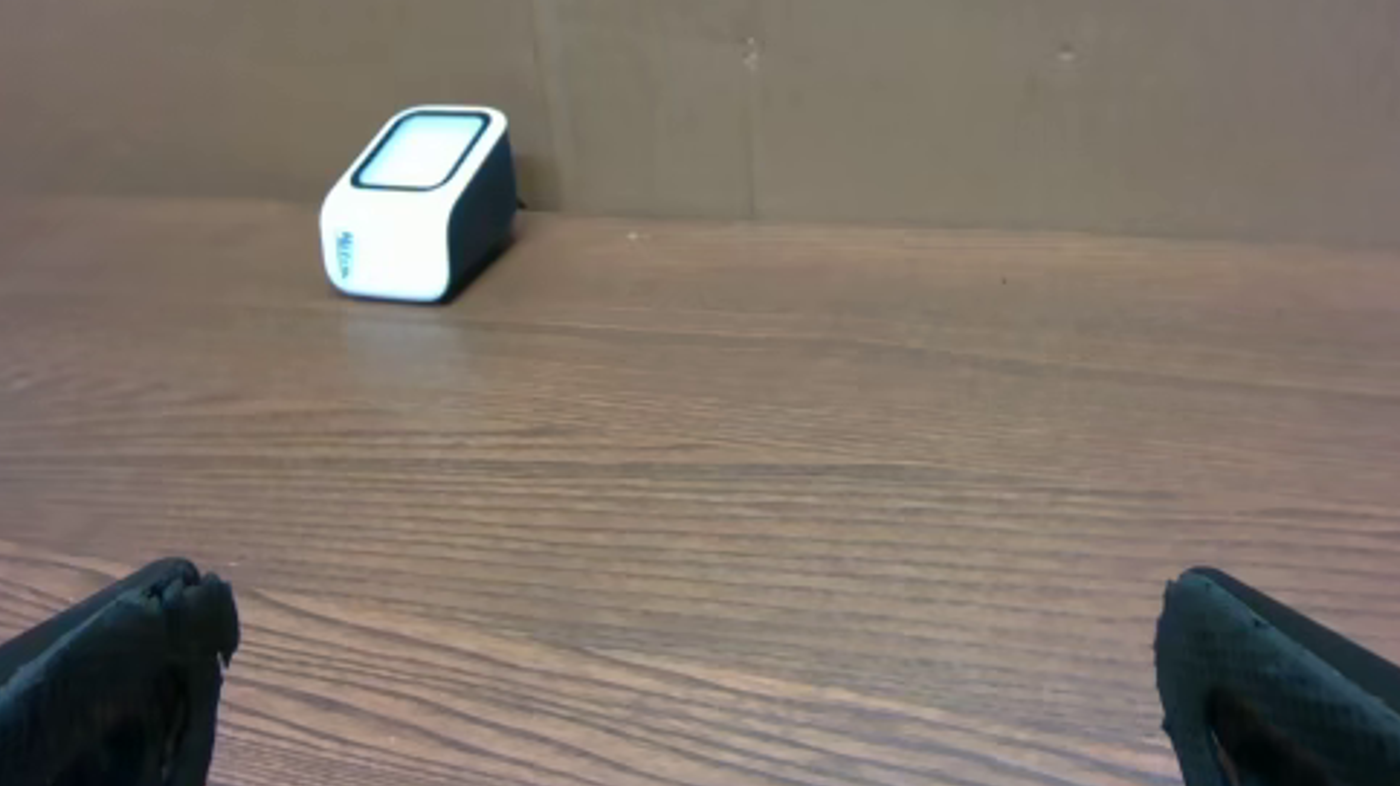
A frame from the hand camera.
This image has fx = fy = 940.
How far off is the white box-shaped barcode scanner from whoever took this picture? (in cm) Round it. Answer in JSON.
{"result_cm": 55}
Width across the white box-shaped barcode scanner, please. (in cm) Round it. Answer in JSON.
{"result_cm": 12}
